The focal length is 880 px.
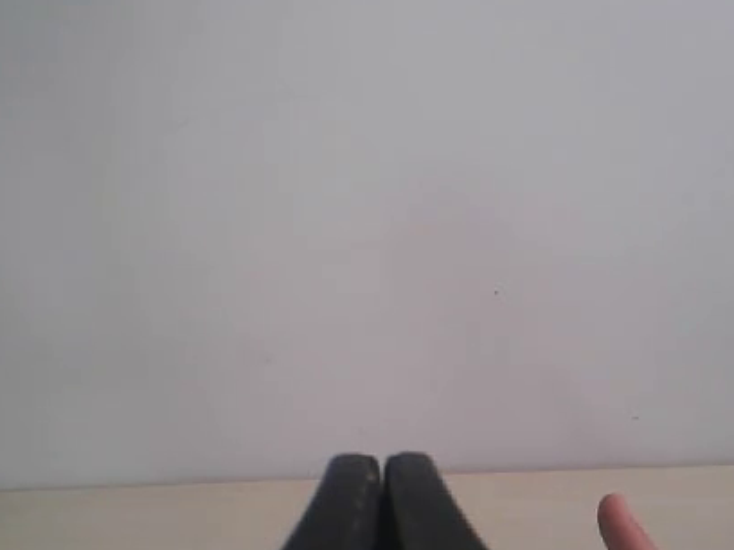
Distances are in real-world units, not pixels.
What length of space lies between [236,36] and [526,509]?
1.434ft

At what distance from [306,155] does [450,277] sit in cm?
15.4

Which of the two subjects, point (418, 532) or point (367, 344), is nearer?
point (418, 532)

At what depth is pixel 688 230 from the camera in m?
0.67

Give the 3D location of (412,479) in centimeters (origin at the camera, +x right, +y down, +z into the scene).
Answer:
(0.6, 2.5, 10.9)

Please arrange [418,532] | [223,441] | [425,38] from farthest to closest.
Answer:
[223,441], [425,38], [418,532]

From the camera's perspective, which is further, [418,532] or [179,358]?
[179,358]

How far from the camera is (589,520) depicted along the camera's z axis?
674mm

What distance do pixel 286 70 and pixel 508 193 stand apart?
0.20 metres

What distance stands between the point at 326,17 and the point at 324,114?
0.07 meters

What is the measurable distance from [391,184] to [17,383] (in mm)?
409

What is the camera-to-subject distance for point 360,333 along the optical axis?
76.2cm

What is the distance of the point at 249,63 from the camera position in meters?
0.70

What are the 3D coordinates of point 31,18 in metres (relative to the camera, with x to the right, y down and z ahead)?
(-0.269, -0.206, 0.720)

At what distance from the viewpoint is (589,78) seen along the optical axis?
65.2cm

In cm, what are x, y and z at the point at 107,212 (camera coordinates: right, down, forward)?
(-22.3, -5.3, 76.5)

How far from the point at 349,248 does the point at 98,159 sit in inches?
8.87

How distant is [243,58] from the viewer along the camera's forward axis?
0.70 metres

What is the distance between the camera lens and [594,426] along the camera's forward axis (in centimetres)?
74.3

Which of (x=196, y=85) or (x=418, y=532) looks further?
(x=196, y=85)

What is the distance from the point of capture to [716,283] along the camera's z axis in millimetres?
679

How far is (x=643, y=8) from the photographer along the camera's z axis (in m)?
0.63

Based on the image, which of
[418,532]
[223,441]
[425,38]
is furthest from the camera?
[223,441]
